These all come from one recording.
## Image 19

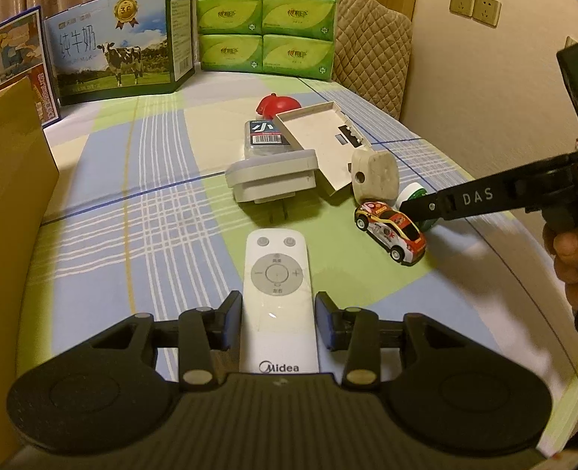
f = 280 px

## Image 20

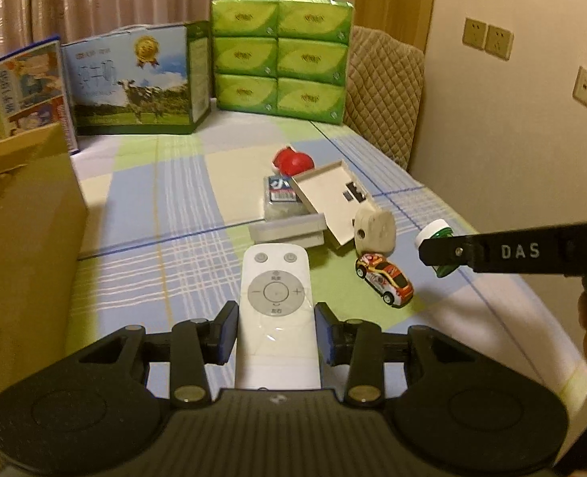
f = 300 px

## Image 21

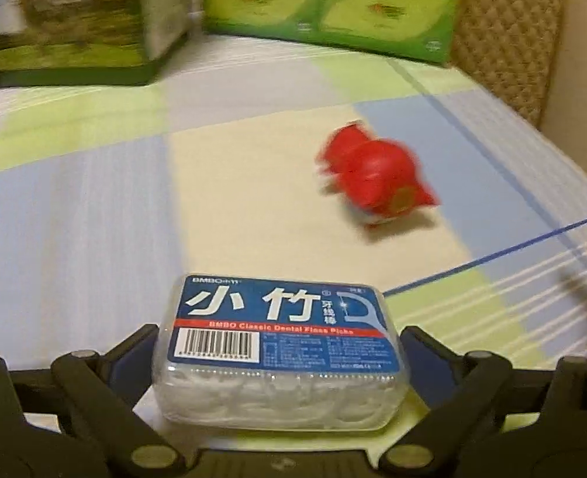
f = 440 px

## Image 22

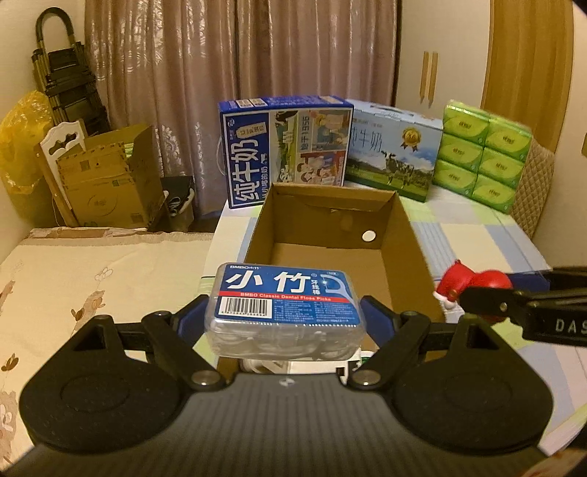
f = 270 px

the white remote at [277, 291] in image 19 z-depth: 0.154 m.
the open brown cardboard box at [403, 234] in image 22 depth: 0.380 m.
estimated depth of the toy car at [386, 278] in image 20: 0.263 m.
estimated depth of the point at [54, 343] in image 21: 0.177 m.
